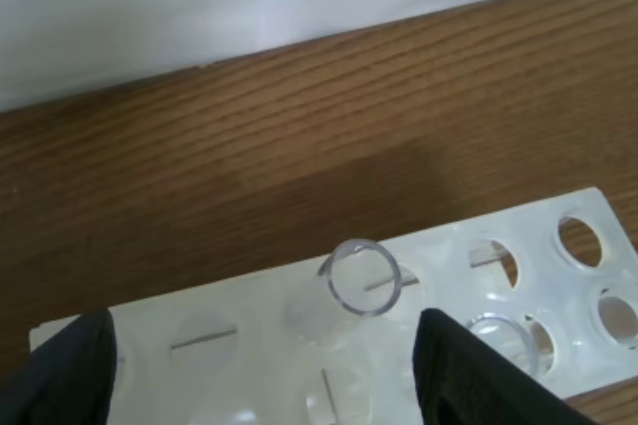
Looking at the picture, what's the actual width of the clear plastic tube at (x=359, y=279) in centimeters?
1.8 cm

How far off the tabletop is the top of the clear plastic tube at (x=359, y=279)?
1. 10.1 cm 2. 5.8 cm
1. 10.1 cm

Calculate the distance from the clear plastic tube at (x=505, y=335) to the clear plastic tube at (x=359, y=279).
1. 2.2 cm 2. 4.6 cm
2. 4.6 cm

